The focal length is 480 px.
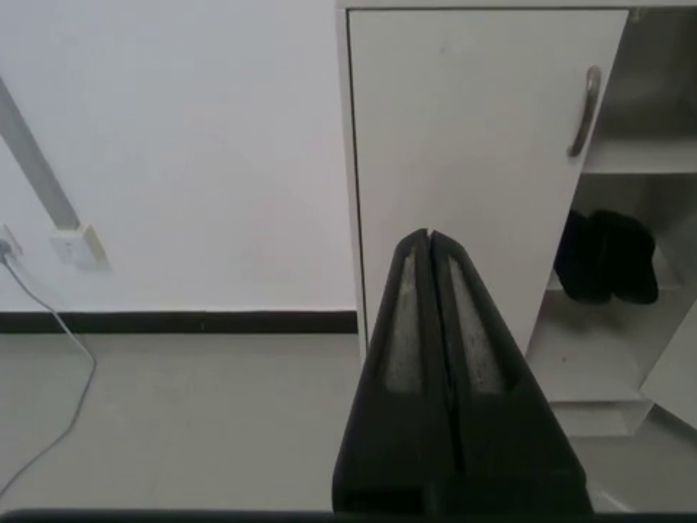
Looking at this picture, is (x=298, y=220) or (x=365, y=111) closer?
(x=365, y=111)

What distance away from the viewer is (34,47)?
690 millimetres

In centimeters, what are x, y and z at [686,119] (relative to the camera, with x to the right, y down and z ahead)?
(45.5, -19.1, 61.1)

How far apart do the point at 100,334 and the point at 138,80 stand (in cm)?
59.8

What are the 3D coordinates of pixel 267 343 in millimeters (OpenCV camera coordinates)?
(-167, 171, 1025)

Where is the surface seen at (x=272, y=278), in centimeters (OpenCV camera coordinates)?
(-14.5, 3.2, 94.6)

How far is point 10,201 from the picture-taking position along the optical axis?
86.5 centimetres

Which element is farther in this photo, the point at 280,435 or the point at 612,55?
the point at 280,435

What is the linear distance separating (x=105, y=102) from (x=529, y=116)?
607 millimetres

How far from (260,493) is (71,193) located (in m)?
0.59

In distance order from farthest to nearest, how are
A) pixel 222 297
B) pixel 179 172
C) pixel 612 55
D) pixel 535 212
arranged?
pixel 222 297
pixel 179 172
pixel 535 212
pixel 612 55

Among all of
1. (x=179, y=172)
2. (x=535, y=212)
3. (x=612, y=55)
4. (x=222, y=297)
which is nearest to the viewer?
(x=612, y=55)

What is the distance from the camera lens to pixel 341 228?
84.5cm

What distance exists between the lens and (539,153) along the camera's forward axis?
453 mm

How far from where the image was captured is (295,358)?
3.257 ft

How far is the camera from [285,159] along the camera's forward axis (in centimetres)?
77.0

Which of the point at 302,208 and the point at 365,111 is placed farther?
the point at 302,208

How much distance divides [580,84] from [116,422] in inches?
36.73

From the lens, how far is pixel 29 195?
0.85 meters

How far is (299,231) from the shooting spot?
2.832ft

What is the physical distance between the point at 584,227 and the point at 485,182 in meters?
0.33

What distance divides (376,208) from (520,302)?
0.784ft

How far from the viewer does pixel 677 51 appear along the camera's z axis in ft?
2.04
